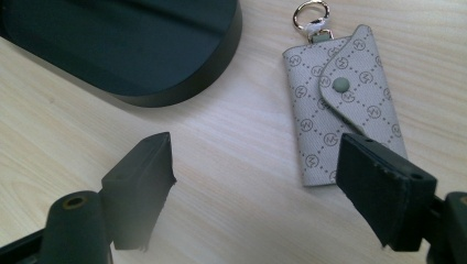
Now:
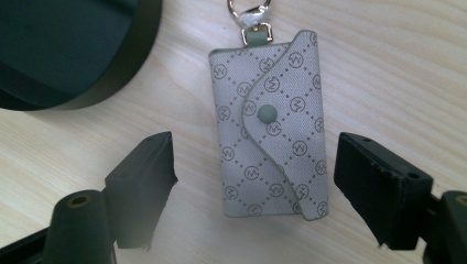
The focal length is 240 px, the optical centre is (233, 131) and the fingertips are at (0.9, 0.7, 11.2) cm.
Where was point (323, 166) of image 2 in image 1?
[398, 129]
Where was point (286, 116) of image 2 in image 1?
[358, 86]
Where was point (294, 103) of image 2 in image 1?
[363, 76]
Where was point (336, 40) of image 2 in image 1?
[386, 39]
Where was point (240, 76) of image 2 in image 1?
[313, 62]
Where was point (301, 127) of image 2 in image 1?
[372, 94]
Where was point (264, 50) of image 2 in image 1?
[330, 42]
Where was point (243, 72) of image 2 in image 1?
[315, 58]
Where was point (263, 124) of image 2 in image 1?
[338, 93]
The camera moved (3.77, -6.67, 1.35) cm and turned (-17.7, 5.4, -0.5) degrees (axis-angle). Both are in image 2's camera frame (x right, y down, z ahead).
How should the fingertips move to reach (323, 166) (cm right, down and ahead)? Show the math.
In image 1: (398, 129)
Lens distortion: small
Without the rotation = (398, 129) rotated by (17.7, -5.4, 0.5) degrees = (374, 56)
Parallax in y = 56 - 166 = -110 px
Pixels from centre = 56 - 131 = -75 px
Depth = (focal length · move down - pixels from centre · move ahead) / parallax = (240 · (-6.67) - (-75) · 1.35) / (-110) = (-1600.8 - (-101.25)) / (-110) = -1499.55 / (-110) = 13.6 cm
Right of the camera = (x - centre x) · depth / focal length = (323 - 233) · 13.6 / 240 = 5.1 cm
Down from the camera = (y - centre y) · depth / focal length = (166 - 131) · 13.6 / 240 = 2.0 cm
From the fingertips = (right, down, depth) - fingertips = (5.1, 2.0, 13.6) - (0.9, 0.7, 11.2) = (4.2, 1.3, 2.4) cm
Between the fingers? no
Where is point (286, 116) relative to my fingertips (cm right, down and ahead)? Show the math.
In image 1: (358, 86)
Lens distortion: small
Without the rotation = (358, 86) rotated by (17.7, -5.4, 0.5) degrees = (343, 7)
Parallax in y = 7 - 116 = -109 px
Pixels from centre = 7 - 131 = -124 px
Depth = (focal length · move down - pixels from centre · move ahead) / parallax = (240 · (-6.67) - (-124) · 1.35) / (-109) = (-1600.8 - (-167.4)) / (-109) = -1433.4 / (-109) = 13.2 cm
Right of the camera = (x - centre x) · depth / focal length = (286 - 233) · 13.2 / 240 = 2.9 cm
Down from the camera = (y - centre y) · depth / focal length = (116 - 131) · 13.2 / 240 = -0.8 cm
From the fingertips = (right, down, depth) - fingertips = (2.9, -0.8, 13.2) - (0.9, 0.7, 11.2) = (2.0, -1.5, 2.0) cm
Between the fingers? no
